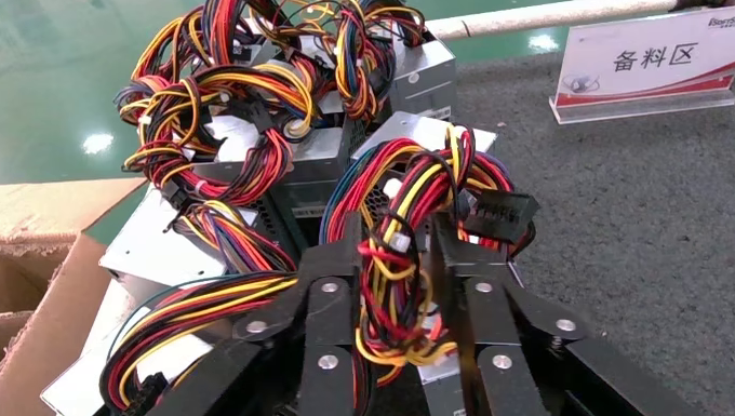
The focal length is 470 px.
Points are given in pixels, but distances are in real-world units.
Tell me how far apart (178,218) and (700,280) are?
0.410 m

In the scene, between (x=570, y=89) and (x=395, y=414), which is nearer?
(x=395, y=414)

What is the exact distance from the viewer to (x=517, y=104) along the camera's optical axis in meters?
0.586

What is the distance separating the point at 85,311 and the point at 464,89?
19.48 inches

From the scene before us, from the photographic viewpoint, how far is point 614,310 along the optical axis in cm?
37.6

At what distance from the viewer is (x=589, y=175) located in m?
0.487

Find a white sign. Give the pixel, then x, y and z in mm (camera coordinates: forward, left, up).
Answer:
(651, 63), at (521, -312, 159)

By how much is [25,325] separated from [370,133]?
0.312 metres

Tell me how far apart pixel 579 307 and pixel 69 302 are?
0.428 m

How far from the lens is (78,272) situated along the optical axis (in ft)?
1.359

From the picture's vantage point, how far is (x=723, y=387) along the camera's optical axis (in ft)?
1.068

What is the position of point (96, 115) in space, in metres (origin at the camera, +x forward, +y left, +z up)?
(0.704, 0.405, 0.139)

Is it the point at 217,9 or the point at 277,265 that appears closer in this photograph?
the point at 277,265

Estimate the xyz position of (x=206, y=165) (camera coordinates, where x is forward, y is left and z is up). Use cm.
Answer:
(34.5, 11.7, 3.1)

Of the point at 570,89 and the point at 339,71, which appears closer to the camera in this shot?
the point at 339,71

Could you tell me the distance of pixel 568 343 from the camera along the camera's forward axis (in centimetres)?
9.1

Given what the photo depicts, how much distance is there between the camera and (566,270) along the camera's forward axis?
40.7 centimetres

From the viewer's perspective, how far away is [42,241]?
1.450ft
